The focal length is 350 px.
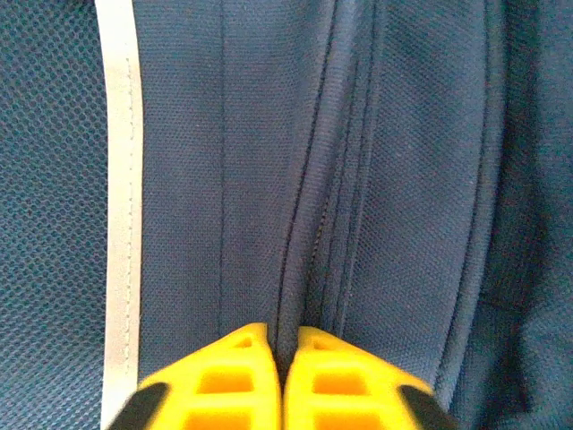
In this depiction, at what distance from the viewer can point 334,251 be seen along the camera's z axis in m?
0.095

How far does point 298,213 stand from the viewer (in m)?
0.083

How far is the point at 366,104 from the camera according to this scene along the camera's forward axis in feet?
0.307

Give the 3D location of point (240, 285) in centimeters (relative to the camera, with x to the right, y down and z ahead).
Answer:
(-1.2, 2.0, 10.7)

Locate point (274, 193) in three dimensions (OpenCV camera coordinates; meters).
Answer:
(-0.002, -0.007, 0.100)

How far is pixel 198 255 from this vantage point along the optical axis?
0.108m

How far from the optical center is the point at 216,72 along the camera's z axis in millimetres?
105

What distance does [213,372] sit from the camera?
0.071 metres

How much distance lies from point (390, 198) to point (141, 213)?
73mm

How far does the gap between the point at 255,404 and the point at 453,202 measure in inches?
3.10

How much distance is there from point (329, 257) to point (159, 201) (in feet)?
0.173

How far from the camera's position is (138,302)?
4.26 inches

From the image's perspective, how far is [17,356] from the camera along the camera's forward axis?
0.346 feet

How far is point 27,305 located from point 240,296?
65 mm

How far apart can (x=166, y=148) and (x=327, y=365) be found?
7.4cm

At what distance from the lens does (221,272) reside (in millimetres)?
109

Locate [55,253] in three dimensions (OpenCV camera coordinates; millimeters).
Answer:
(-69, 11, 107)
